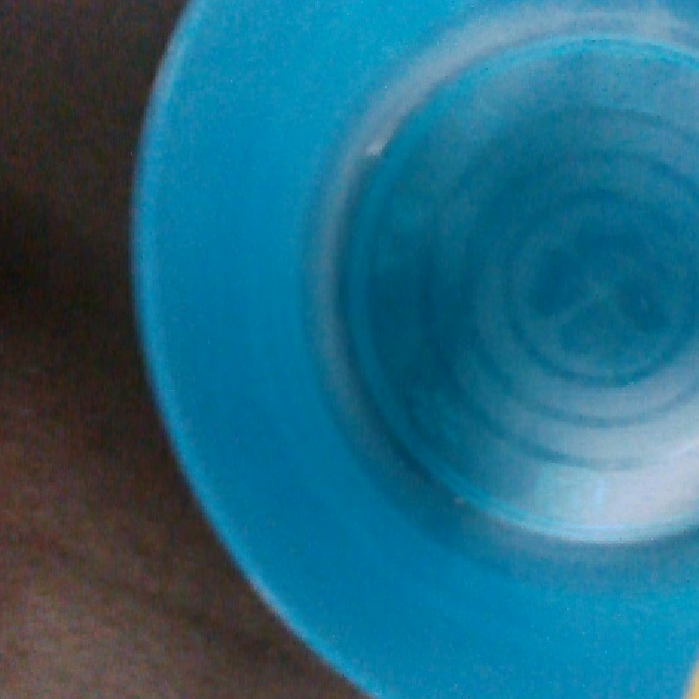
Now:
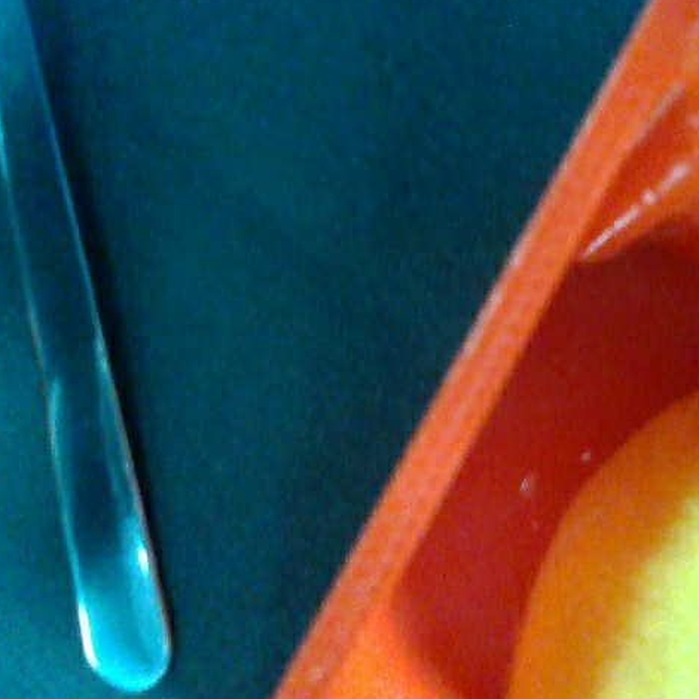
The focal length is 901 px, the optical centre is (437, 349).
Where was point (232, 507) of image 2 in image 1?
out of view
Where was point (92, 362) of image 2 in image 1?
out of view
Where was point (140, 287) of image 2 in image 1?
out of view
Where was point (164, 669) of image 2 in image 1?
out of view
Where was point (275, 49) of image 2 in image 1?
out of view
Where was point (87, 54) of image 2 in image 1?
out of view
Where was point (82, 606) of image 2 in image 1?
out of view
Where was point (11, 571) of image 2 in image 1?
out of view
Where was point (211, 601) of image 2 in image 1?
out of view
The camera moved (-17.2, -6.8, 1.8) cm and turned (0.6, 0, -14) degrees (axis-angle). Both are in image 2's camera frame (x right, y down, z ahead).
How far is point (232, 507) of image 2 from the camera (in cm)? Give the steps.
Match in image 1: out of view, so can't triangulate
Depth by eye: about 13.7 cm
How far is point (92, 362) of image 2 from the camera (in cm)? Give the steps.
Match in image 1: out of view, so can't triangulate
Depth by eye: about 13.7 cm
